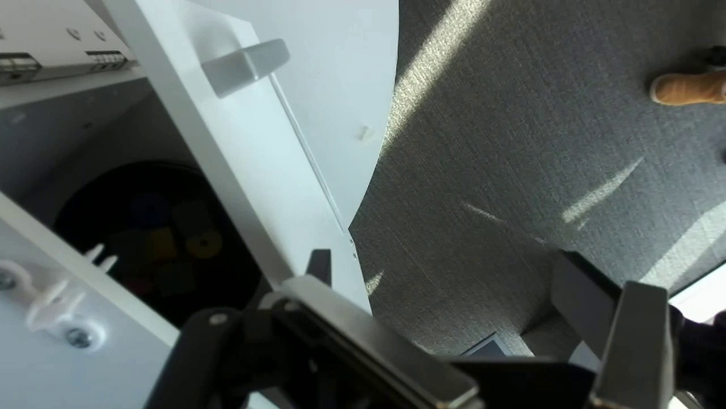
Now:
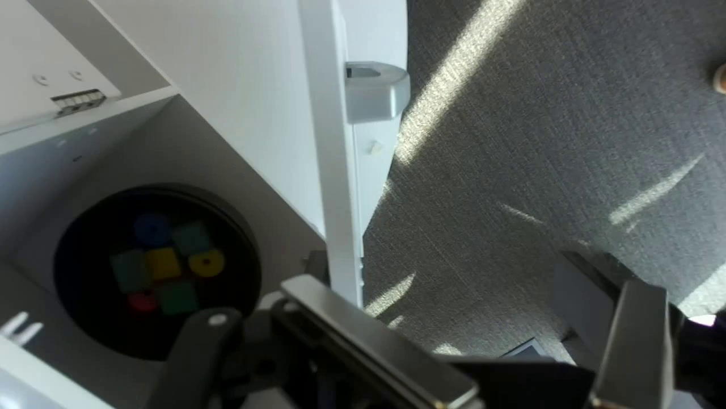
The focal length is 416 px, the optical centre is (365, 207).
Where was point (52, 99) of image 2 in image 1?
[87, 53]
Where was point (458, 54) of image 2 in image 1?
[424, 58]
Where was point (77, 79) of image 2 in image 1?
[102, 39]
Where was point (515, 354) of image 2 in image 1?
[477, 349]
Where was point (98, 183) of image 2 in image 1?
[93, 160]
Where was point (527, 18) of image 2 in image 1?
[488, 27]
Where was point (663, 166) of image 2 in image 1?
[608, 168]
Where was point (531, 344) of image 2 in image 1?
[492, 339]
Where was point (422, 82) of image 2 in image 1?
hidden
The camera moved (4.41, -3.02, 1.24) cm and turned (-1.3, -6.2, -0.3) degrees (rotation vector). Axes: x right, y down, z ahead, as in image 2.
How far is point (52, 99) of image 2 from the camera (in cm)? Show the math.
In image 1: (87, 53)
Lens distortion: small
Without the rotation = (87, 53) rotated by (1.3, 6.2, 0.3) degrees = (147, 51)
Shift in x = 147 - 52 = 95 px
Pixels from centre = 147 - 365 = -218 px
Depth = (focal length * move right - pixels from centre * move ahead) / shift = (416 * 4.41 - (-218) * 1.24) / 95 = (1834.56 - (-270.32)) / 95 = 2104.88 / 95 = 22.2 cm
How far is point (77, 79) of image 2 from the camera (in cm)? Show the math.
In image 1: (102, 39)
Lens distortion: small
Without the rotation = (102, 39) rotated by (1.3, 6.2, 0.3) degrees = (160, 37)
Shift in x = 160 - 77 = 83 px
Pixels from centre = 160 - 365 = -205 px
Depth = (focal length * move right - pixels from centre * move ahead) / shift = (416 * 4.41 - (-205) * 1.24) / 83 = (1834.56 - (-254.2)) / 83 = 2088.76 / 83 = 25.2 cm
